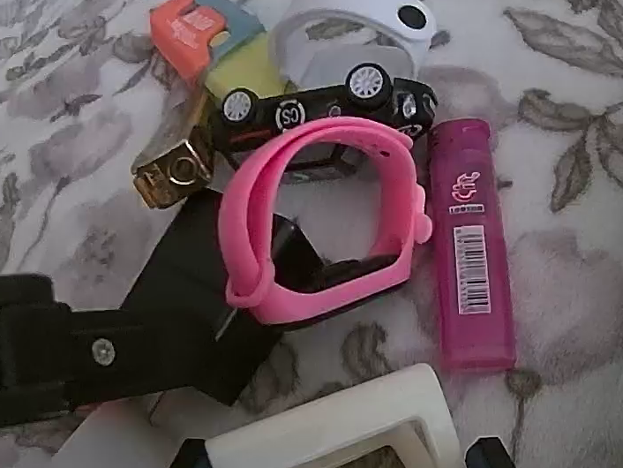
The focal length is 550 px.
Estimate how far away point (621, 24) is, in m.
0.171
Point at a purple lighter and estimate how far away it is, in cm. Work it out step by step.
Location: (470, 248)
Edges: (434, 247), (504, 242)
Size in the image = sqrt((504 - 434)**2 + (247 - 242)**2) = 70 px
Actual size ~ 1.9 cm
Depth = focal length * actual size / size in the image = 550 * 1.9 / 70 = 14.9 cm
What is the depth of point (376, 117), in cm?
14.9
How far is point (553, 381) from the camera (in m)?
0.130
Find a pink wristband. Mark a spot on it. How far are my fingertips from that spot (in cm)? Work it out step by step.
Where the fingertips would meet: at (340, 458), depth ~ 12.9 cm
Pink wristband: at (245, 213), depth ~ 12.0 cm
Forward = object depth - fingertip depth = 12.0 - 12.9 = -0.9 cm
Right of the fingertips ~ -2.1 cm
Down from the fingertips ~ -5.8 cm
Total distance = sqrt(forward**2 + right**2 + down**2) = sqrt((-0.9)**2 + (-2.1)**2 + (-5.8)**2) = 6.2 cm
